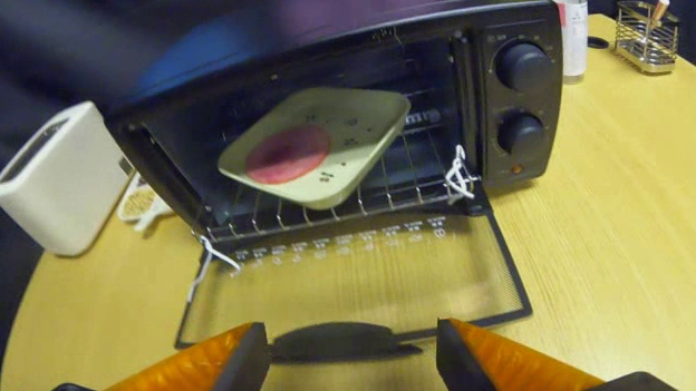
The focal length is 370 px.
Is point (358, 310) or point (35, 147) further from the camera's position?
point (35, 147)

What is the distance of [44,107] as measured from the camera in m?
0.623

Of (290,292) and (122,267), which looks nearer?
(290,292)

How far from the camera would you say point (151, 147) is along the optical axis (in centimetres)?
25.8

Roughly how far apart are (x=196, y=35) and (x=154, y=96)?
6.02 inches

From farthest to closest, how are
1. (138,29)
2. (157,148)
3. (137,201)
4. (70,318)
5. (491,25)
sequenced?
(138,29)
(137,201)
(70,318)
(157,148)
(491,25)

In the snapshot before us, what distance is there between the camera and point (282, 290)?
29.9 centimetres

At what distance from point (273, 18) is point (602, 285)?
1.161ft

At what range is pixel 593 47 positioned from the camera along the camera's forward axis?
464 mm

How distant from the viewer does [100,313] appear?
0.328 m

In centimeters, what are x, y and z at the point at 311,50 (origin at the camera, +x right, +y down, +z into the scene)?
(-2.0, -9.4, 19.1)

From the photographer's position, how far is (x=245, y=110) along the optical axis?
1.298ft

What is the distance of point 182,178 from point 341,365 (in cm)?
21.6

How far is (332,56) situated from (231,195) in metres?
0.218

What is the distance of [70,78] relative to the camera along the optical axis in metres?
0.602

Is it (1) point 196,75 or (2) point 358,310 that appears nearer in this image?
(1) point 196,75

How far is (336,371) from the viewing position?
0.232 metres

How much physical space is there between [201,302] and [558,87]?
0.360 meters

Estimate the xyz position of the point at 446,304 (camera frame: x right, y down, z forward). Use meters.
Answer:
(0.072, 0.092, 0.249)

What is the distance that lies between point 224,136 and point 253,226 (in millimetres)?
142

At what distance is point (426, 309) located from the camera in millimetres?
251

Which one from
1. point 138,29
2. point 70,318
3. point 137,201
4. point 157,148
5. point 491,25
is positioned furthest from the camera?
point 138,29

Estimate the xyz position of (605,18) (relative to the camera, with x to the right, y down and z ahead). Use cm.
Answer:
(56.3, -43.4, 55.2)
